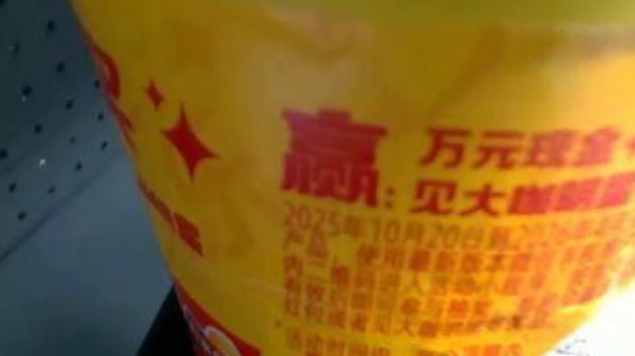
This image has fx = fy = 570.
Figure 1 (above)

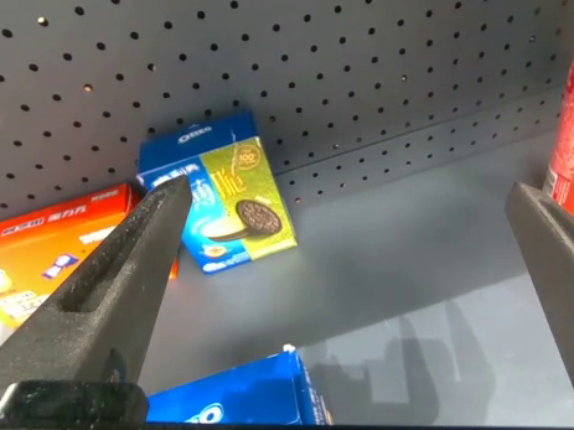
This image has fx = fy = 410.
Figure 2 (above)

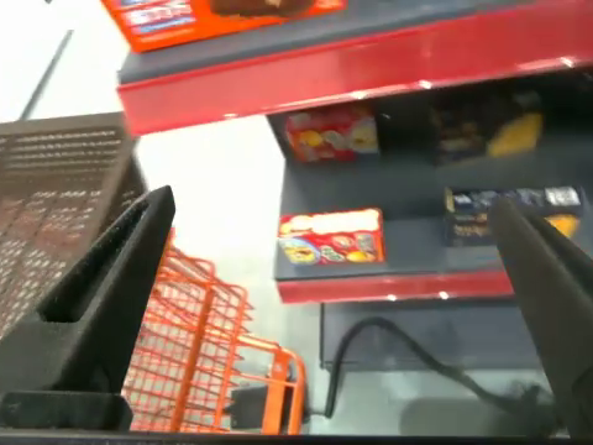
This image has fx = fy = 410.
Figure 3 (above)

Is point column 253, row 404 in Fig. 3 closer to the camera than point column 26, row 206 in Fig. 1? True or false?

False

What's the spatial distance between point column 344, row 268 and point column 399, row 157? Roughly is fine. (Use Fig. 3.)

~218 mm

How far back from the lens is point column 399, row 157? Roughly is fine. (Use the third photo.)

~705 mm

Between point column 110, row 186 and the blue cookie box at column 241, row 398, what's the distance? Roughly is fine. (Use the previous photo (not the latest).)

~274 mm

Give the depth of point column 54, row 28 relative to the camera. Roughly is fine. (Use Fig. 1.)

~289 mm

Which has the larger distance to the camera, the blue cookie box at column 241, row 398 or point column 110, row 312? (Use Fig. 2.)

The blue cookie box at column 241, row 398

